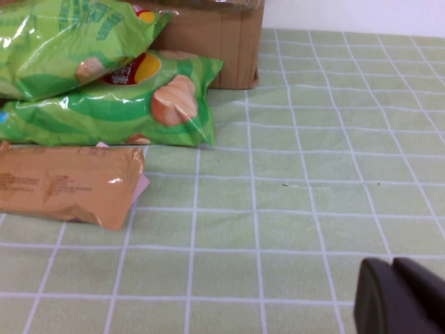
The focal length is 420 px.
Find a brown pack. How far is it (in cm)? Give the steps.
Pixel: (66, 184)
Endpoints: (71, 219), (72, 147)
Size in the image = sqrt((72 - 71)^2 + (219 - 147)^2) = 72 px
True size ≈ 5.4 cm
Distance = focal length * true size / size in the image = 420 * 5.4 / 72 = 31.5 cm
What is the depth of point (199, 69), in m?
0.410
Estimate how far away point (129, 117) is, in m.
0.357
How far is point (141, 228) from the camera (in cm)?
31.8
